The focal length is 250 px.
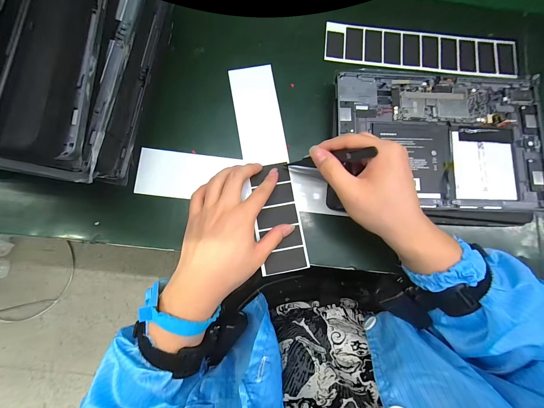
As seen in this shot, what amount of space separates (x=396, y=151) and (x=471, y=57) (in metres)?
0.26

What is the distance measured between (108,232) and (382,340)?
0.34m

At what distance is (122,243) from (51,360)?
1.03 metres

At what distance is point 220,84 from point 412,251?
29.9cm

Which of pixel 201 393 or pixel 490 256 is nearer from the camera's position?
pixel 201 393

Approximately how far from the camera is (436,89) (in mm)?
304

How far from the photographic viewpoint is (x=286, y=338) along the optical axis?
289 mm

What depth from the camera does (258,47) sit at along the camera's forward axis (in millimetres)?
330

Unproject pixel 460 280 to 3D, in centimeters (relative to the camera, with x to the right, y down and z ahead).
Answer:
(17.7, 7.2, 23.2)

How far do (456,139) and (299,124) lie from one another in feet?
0.62

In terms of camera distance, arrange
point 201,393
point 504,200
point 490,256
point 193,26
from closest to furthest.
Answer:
point 201,393, point 490,256, point 504,200, point 193,26

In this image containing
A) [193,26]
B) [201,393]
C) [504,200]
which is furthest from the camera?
[193,26]

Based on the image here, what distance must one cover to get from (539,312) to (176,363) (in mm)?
342

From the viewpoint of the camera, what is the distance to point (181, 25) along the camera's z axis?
1.097ft

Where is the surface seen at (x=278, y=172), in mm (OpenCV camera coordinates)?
(8, -39, 303)

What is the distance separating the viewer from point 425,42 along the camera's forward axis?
0.34 metres

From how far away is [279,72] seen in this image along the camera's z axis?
32.7cm

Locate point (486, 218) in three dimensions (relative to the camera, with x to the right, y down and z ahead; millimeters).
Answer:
(259, 17, 297)

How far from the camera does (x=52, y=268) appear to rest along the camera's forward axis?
946mm

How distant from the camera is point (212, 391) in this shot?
0.24 m

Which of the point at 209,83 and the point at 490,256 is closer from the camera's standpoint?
the point at 490,256

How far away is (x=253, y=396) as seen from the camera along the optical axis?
198 millimetres

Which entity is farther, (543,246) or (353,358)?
(543,246)
